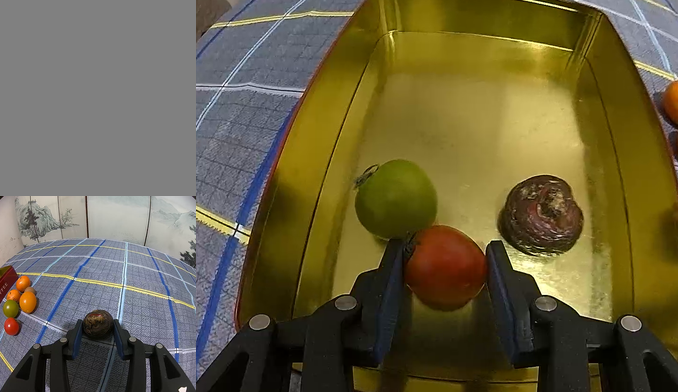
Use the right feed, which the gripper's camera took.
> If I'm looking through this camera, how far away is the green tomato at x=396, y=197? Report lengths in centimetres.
10.9 centimetres
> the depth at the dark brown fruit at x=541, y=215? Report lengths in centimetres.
12.3 centimetres
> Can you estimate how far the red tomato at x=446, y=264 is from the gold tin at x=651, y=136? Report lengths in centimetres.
12.3 centimetres
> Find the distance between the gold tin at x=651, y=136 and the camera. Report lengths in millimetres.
120 millimetres
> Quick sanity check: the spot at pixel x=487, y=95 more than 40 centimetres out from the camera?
Nope
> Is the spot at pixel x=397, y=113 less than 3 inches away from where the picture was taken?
Nope
